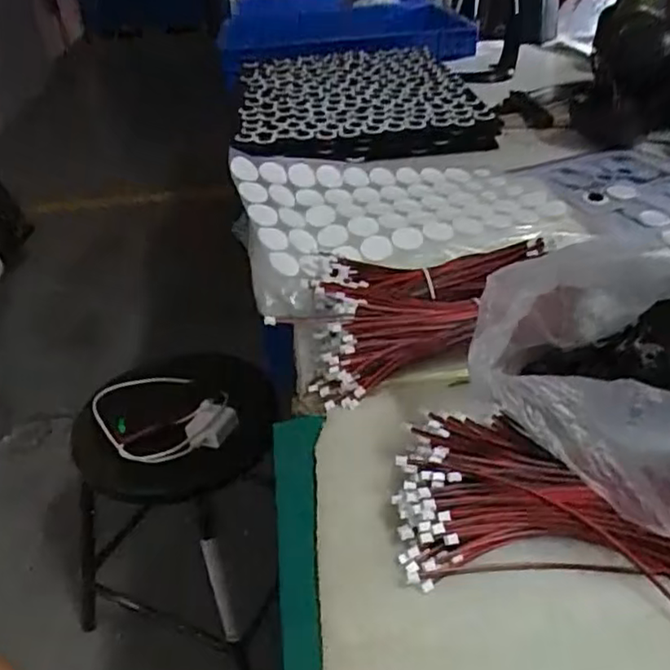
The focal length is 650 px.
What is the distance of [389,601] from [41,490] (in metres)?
1.417

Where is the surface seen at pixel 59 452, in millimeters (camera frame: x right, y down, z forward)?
(-677, 289, 1597)

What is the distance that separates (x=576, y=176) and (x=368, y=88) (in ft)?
1.272

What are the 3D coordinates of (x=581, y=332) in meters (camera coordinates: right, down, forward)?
(0.169, -0.002, 0.446)

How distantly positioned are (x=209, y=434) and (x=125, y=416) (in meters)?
0.158

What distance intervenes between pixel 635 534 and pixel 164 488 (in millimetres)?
678

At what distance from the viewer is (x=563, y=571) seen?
35.3 centimetres

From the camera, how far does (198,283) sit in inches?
65.23

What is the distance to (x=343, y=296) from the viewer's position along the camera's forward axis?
490 mm

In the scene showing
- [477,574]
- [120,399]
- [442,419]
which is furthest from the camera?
[120,399]

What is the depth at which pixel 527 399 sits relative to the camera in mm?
329

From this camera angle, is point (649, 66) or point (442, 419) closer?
point (442, 419)

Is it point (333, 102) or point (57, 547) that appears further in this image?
point (57, 547)

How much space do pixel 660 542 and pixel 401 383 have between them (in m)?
0.207

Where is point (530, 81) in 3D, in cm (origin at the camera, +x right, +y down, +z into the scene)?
(33.5, -43.5, 111.6)

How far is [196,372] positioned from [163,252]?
645 millimetres

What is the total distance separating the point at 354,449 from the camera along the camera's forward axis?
0.437 metres

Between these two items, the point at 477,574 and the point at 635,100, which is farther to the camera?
the point at 635,100

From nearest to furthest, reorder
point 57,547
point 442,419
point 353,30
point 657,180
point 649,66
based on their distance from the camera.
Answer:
1. point 442,419
2. point 657,180
3. point 649,66
4. point 353,30
5. point 57,547

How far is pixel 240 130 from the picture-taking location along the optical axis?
0.888m

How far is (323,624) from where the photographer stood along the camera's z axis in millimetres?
340

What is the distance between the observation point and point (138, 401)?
1032mm

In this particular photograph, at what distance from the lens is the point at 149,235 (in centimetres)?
167.5
